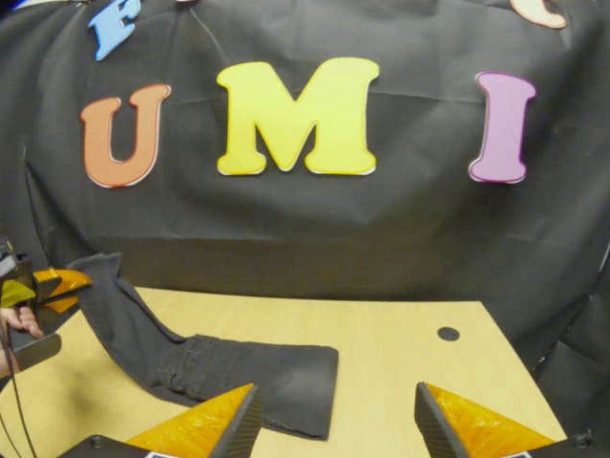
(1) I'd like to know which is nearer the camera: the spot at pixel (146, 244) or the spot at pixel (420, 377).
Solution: The spot at pixel (420, 377)
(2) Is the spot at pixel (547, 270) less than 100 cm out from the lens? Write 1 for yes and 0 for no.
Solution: 1
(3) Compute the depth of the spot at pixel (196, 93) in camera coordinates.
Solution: 64 cm
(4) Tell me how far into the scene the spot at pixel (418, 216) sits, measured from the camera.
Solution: 66 cm
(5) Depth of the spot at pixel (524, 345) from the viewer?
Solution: 70 cm
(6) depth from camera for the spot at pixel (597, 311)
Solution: 56 cm
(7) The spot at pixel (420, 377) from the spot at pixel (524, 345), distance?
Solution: 54 cm
